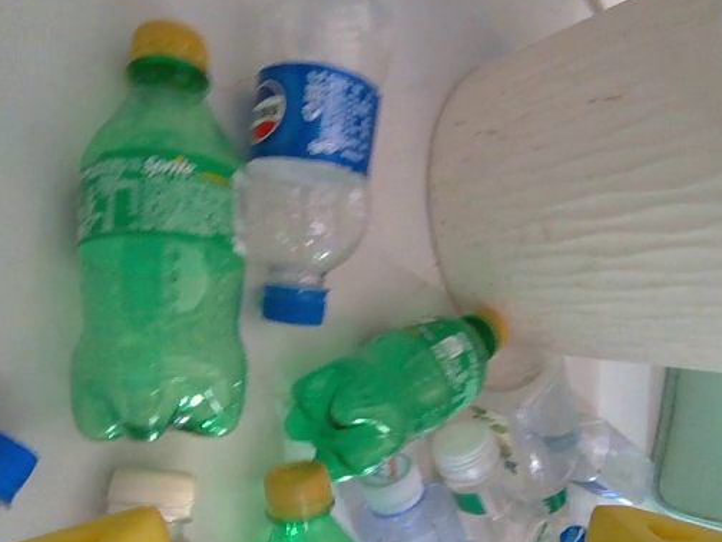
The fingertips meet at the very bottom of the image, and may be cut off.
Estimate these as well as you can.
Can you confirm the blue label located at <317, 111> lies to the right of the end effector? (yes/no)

no

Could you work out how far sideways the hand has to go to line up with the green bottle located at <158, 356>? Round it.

It comes to 7 centimeters left.

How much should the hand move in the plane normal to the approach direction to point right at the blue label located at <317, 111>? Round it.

Shift 2 centimeters left and 5 centimeters up.

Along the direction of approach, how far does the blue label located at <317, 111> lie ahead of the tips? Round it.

Close to 19 centimeters.

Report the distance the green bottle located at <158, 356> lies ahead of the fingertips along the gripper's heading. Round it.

Looks like 9 centimeters.

